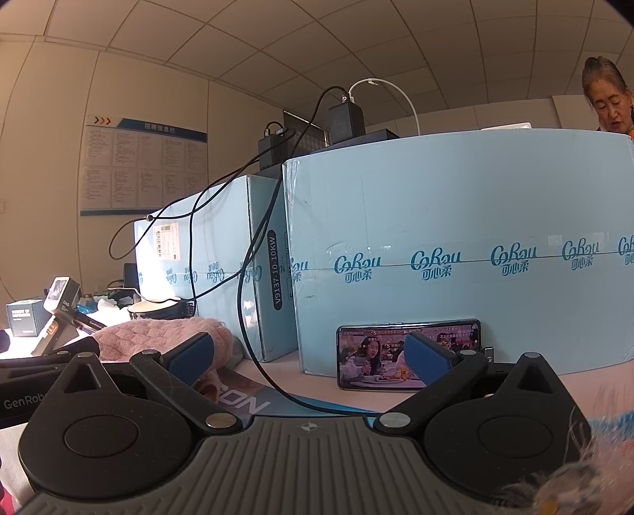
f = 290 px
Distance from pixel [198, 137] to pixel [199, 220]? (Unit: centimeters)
That's roughly 227.6cm.
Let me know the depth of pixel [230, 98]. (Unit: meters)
It's 2.624m away.
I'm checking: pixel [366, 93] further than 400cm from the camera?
no
